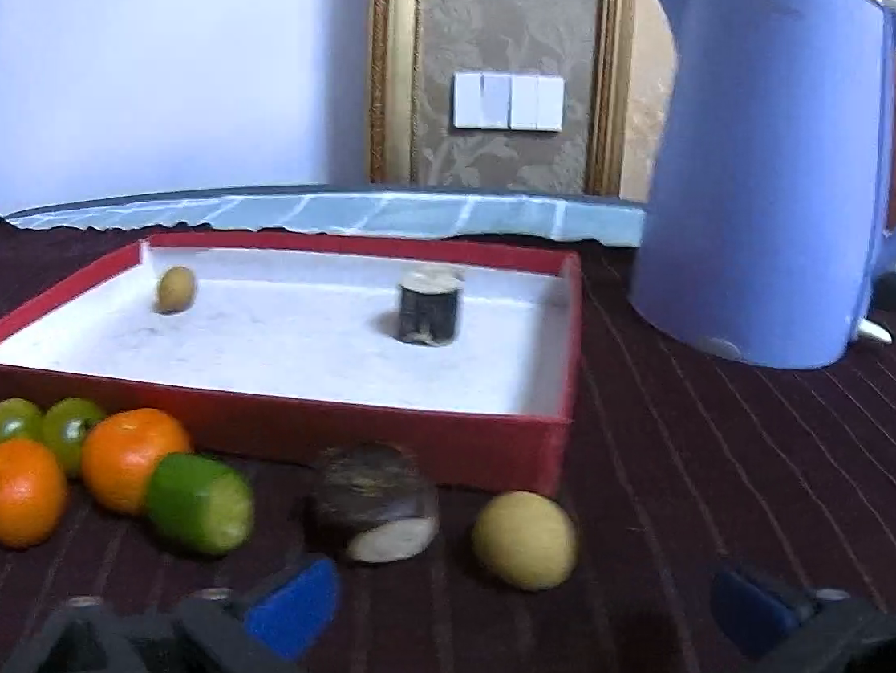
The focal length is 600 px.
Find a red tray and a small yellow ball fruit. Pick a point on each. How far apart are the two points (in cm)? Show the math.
Red tray: at (285, 359), depth: about 28.8 cm
Small yellow ball fruit: at (522, 536), depth: about 17.3 cm
Difference across the image: about 13.8 cm
Depth difference = 28.8 - 17.3 = 11.5 cm
Total distance = sqrt(difference across the image^2 + depth difference^2) = sqrt(13.8^2 + 11.5^2) = 18.0 cm
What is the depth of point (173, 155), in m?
0.86
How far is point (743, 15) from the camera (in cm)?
24.8
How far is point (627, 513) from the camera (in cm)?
20.9
